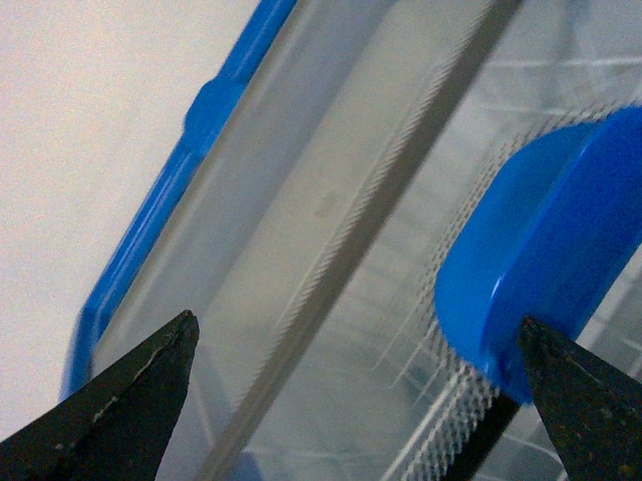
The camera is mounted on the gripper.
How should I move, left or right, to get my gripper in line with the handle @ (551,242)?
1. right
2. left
1
